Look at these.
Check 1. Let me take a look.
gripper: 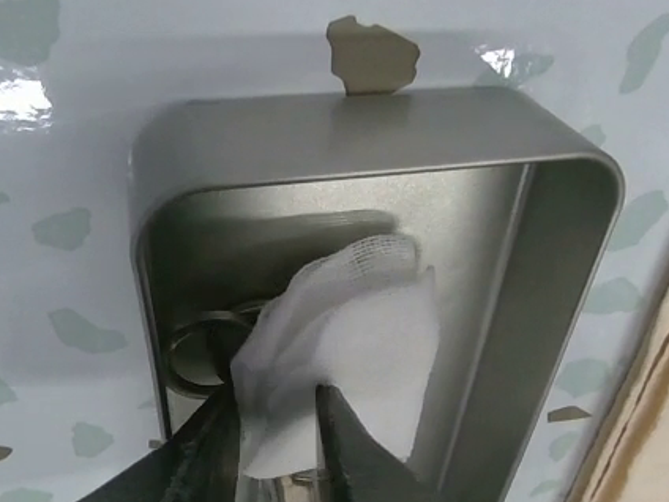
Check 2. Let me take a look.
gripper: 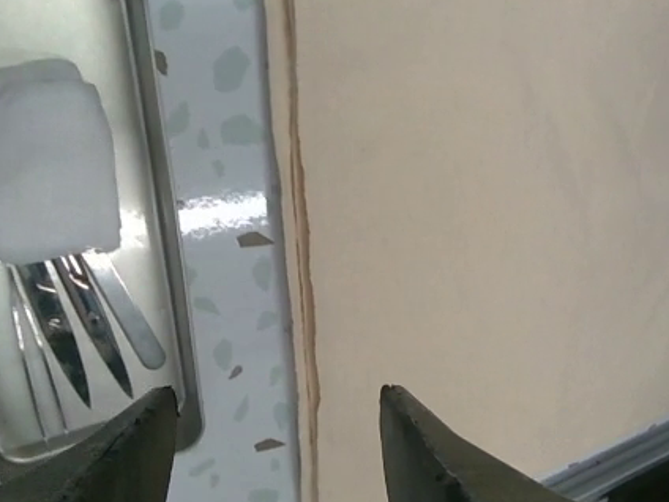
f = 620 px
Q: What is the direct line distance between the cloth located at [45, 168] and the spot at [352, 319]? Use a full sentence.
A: From the cloth located at [45, 168] to the spot at [352, 319] it is 17.1 centimetres.
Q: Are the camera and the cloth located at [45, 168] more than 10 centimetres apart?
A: yes
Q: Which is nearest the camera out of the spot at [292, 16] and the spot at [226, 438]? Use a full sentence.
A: Of the spot at [292, 16] and the spot at [226, 438], the lower depth value goes to the spot at [292, 16].
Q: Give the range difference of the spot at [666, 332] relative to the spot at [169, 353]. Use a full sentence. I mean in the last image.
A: The distance from the camera to the spot at [666, 332] minus the distance to the spot at [169, 353] comes out to 20.5 centimetres.
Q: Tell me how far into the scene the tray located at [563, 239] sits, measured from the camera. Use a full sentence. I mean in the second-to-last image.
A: Along the camera's viewing axis, the tray located at [563, 239] is 12.9 centimetres out.
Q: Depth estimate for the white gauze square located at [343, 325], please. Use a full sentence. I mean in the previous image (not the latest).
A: Relative to the camera, the white gauze square located at [343, 325] sits at a depth of 12.9 centimetres.
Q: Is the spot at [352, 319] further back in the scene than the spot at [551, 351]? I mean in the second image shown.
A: no
